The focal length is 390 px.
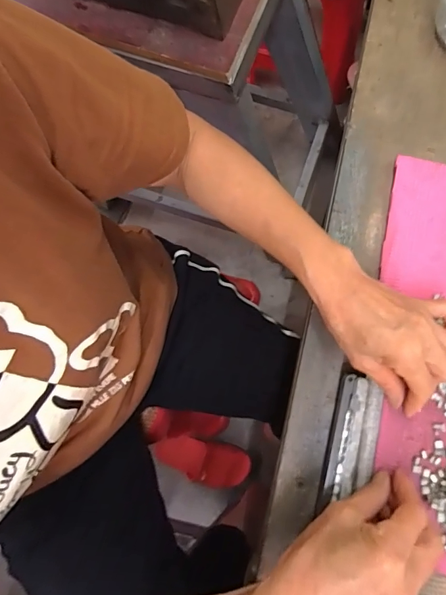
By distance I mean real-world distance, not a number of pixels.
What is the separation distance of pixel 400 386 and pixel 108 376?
0.949 ft

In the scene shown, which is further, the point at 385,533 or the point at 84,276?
the point at 84,276

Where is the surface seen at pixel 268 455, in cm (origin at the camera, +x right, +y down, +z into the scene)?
(13.5, 37.7, 104.9)

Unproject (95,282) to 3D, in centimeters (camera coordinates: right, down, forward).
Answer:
(-9.4, -1.8, 33.3)

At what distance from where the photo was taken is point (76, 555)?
1.900 ft

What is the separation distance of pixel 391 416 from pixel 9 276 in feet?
1.021

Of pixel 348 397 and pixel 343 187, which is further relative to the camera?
pixel 343 187

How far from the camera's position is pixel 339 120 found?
3.529 feet

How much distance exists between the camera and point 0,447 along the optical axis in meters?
0.315

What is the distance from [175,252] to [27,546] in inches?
14.96

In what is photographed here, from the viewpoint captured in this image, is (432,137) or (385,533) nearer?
(385,533)

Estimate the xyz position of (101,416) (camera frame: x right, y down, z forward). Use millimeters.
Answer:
(-115, 113, 463)

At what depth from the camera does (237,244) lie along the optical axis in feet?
3.657

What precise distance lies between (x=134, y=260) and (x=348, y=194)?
10.31 inches

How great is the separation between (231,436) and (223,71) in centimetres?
87.7

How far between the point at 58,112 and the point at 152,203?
790 mm

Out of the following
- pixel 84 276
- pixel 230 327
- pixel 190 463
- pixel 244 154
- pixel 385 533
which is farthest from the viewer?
pixel 190 463

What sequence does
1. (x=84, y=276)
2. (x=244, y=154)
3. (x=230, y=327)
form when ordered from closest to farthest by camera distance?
(x=84, y=276) → (x=244, y=154) → (x=230, y=327)

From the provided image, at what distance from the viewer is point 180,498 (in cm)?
103.1

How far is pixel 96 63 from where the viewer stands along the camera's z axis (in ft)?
0.874

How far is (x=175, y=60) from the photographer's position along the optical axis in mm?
480

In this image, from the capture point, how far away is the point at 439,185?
0.350 m

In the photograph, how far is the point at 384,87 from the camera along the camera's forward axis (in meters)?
0.385
